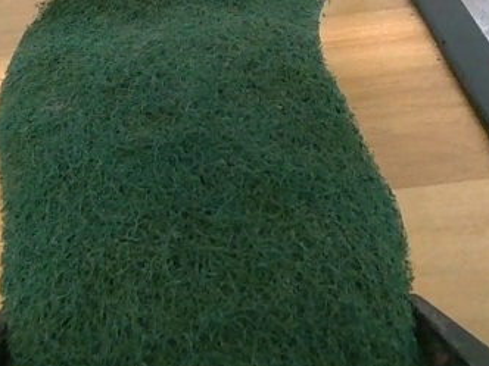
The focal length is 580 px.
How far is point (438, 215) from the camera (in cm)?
11.6
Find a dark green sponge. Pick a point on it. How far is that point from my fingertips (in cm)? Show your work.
Where the fingertips would meet: pixel (216, 328), depth ≈ 9.5 cm
Dark green sponge: pixel (206, 278), depth ≈ 8.0 cm
Ahead = object depth - fingertip depth = 8.0 - 9.5 = -1.5 cm
Right of the fingertips ≈ -0.2 cm
Down from the fingertips ≈ -1.3 cm
Distance = √(ahead² + right² + down²) = √((-1.5)² + (-0.2)² + (-1.3)²) = 2.0 cm
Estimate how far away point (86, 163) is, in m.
0.095
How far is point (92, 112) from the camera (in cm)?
10.3
